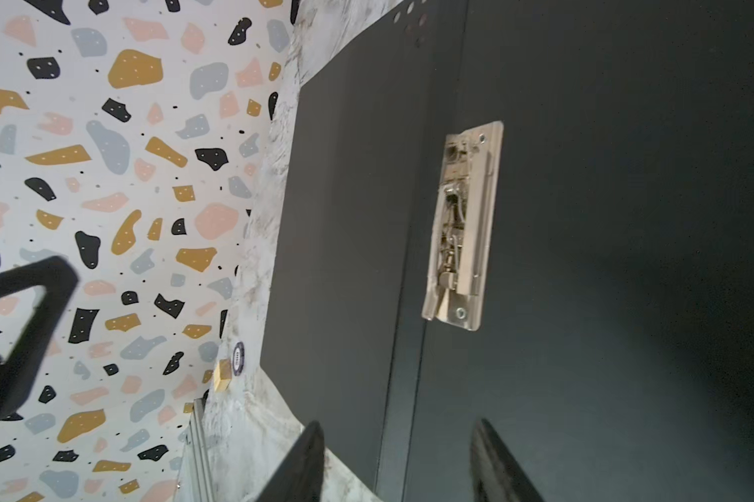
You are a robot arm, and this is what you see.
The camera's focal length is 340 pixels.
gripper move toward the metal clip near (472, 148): 4.2 cm to the right, then 5.1 cm up, then 11.8 cm forward
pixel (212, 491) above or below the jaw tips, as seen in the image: below
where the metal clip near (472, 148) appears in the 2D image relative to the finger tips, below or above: above
